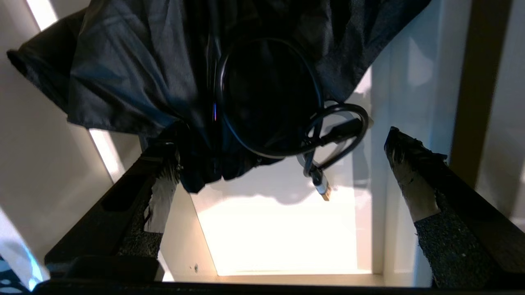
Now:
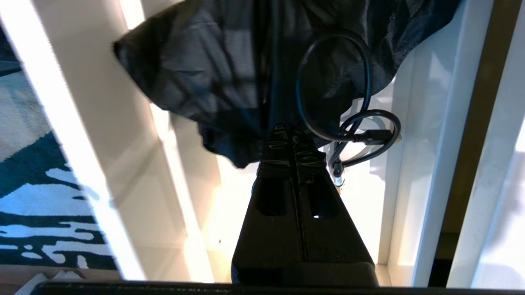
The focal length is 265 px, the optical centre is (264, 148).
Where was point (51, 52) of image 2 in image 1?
out of view
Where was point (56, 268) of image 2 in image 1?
out of view
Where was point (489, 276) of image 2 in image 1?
out of view
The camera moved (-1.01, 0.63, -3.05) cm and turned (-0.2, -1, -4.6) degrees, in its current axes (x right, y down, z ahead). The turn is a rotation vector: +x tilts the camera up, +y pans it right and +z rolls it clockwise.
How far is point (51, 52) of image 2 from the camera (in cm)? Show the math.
Match in image 1: out of view, so can't triangulate
Estimated depth ≈ 12.3 cm
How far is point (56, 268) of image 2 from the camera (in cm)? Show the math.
Match in image 1: out of view, so can't triangulate
Estimated depth ≈ 92.4 cm
